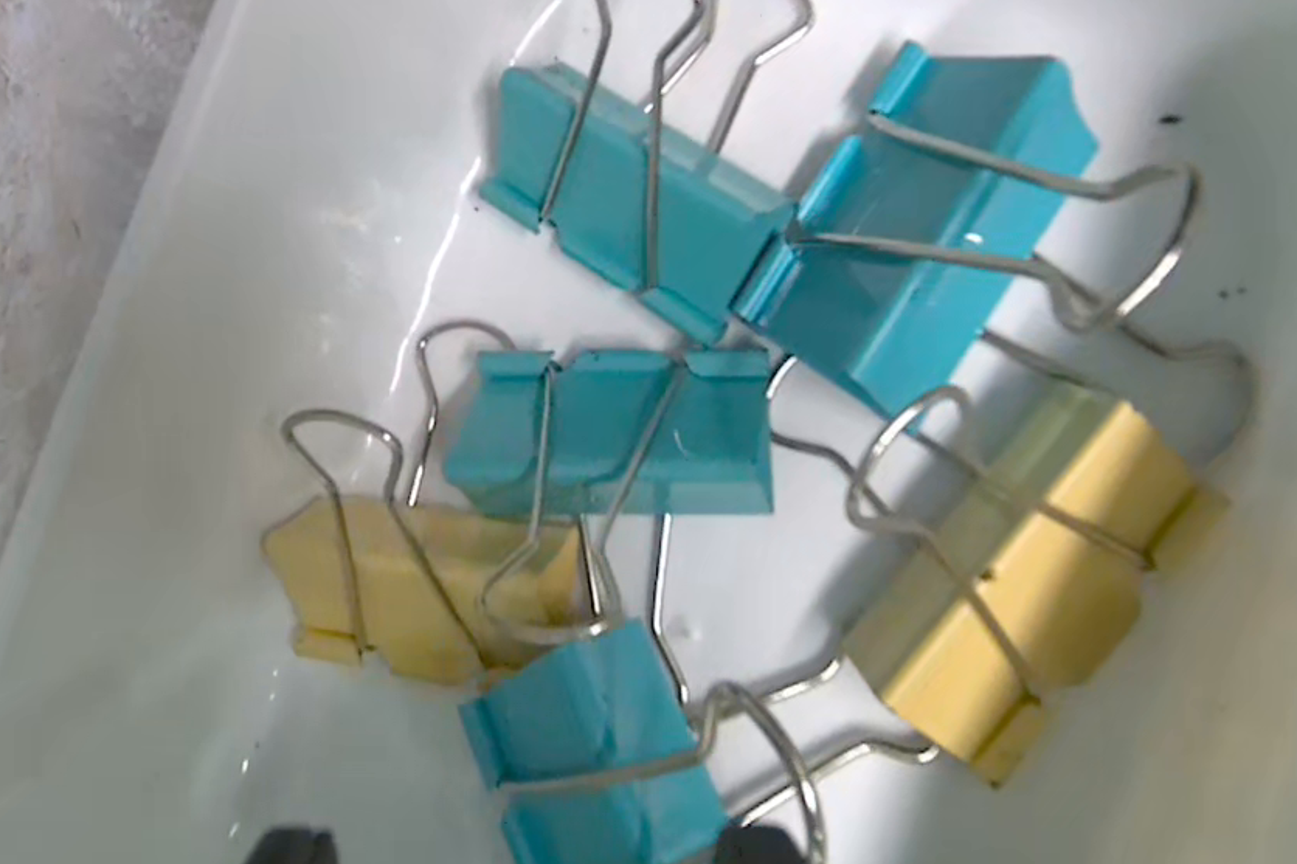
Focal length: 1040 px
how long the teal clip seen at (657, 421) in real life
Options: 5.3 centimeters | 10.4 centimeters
5.3 centimeters
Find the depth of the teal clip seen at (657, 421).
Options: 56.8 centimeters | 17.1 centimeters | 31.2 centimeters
17.1 centimeters
